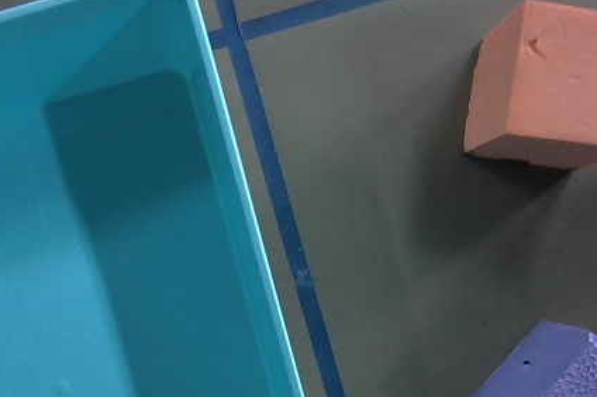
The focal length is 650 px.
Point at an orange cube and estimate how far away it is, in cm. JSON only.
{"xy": [563, 72], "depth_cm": 29.8}
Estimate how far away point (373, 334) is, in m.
0.36
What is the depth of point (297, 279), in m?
0.36
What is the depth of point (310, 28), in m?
0.35
